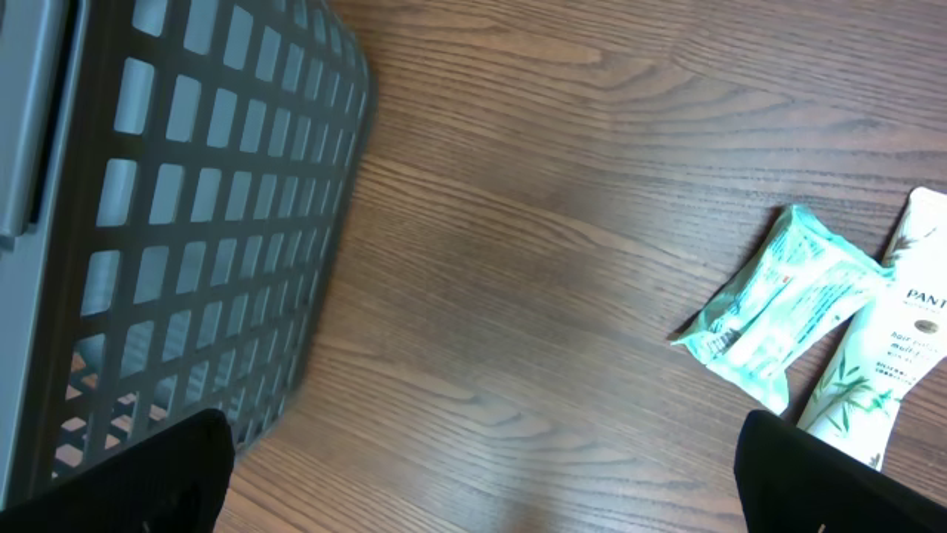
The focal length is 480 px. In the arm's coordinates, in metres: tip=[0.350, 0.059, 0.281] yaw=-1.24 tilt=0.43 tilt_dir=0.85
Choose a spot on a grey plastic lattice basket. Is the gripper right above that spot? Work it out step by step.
Grey plastic lattice basket: pixel (209, 102)
Going straight down, the gripper lands at: (557, 282)
Error right in the picture ≈ -0.138 m
Error up in the picture ≈ 0.095 m
Picture right, in the arm's axes = (cos(yaw), sin(yaw)) = (cos(-1.24), sin(-1.24)) = (0.325, -0.946)
Picture up, in the arm's axes = (-sin(yaw), cos(yaw)) = (0.946, 0.325)
Move = error right × picture right + error up × picture up = -0.138 × (0.325, -0.946) + 0.095 × (0.946, 0.325) = (0.045, 0.161) m
Goal = tip + move = (0.350, 0.059) + (0.045, 0.161) = (0.395, 0.220) m
Length of the move = √(0.045² + 0.161²) = 0.167 m
Lined up (within 0.02 m)? 0.167 ≥ 0.02, so no
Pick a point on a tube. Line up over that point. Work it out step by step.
Tube: pixel (892, 348)
Going straight down, the gripper lands at: (557, 282)
Error right in the picture ≈ 0.221 m
Error up in the picture ≈ -0.034 m
Picture right, in the arm's axes = (cos(yaw), sin(yaw)) = (cos(-1.24), sin(-1.24)) = (0.325, -0.946)
Picture up, in the arm's axes = (-sin(yaw), cos(yaw)) = (0.946, 0.325)
Move = error right × picture right + error up × picture up = 0.221 × (0.325, -0.946) + (-0.034) × (0.946, 0.325) = (0.040, -0.220) m
Goal = tip + move = (0.350, 0.059) + (0.040, -0.220) = (0.390, -0.161) m
Length of the move = √(0.040² + (-0.220)²) = 0.224 m
Lined up already (within 0.02 m)? 0.224 ≥ 0.02, so no
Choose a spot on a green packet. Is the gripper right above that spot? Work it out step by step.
Green packet: pixel (810, 279)
Going straight down, the gripper lands at: (557, 282)
Error right in the picture ≈ 0.165 m
Error up in the picture ≈ 0.011 m
Picture right, in the arm's axes = (cos(yaw), sin(yaw)) = (cos(-1.24), sin(-1.24)) = (0.325, -0.946)
Picture up, in the arm's axes = (-sin(yaw), cos(yaw)) = (0.946, 0.325)
Move = error right × picture right + error up × picture up = 0.165 × (0.325, -0.946) + 0.011 × (0.946, 0.325) = (0.064, -0.153) m
Goal = tip + move = (0.350, 0.059) + (0.064, -0.153) = (0.414, -0.094) m
Length of the move = √(0.064² + (-0.153)²) = 0.166 m
Lined up (within 0.02 m)? 0.166 ≥ 0.02, so no
